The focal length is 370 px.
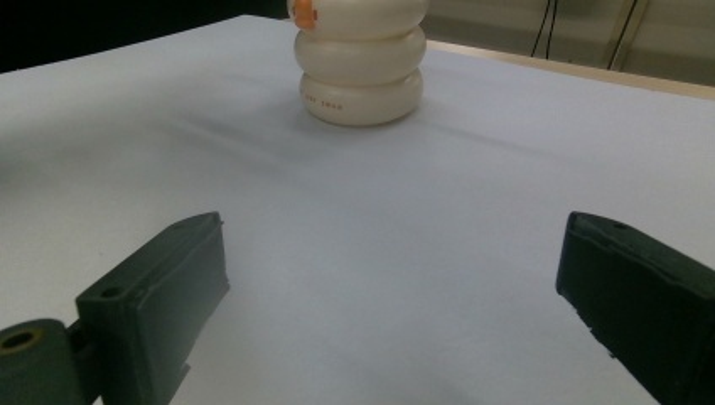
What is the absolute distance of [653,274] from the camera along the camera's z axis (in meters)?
0.066

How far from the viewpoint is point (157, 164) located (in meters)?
0.259

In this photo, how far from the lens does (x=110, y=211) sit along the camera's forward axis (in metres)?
0.219

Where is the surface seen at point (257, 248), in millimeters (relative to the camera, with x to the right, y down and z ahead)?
(-52, 24, 190)

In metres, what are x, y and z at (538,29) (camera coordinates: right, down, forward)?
(0.648, -0.613, 1.296)

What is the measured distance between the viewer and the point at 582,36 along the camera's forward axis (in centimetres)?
125.7

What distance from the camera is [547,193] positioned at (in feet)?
0.702

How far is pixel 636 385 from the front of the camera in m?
0.128

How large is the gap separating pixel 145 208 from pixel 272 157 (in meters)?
0.086

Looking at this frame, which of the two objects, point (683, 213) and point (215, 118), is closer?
point (683, 213)

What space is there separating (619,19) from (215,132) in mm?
1422

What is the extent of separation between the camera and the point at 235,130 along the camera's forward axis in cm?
29.4

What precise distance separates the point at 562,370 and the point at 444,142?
16.9 centimetres

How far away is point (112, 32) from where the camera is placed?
0.748m

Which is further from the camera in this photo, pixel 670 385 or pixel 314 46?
pixel 314 46

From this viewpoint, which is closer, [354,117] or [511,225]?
[511,225]

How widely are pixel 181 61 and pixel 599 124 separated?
442 millimetres

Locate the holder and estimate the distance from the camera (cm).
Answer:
(361, 68), 25.5 cm
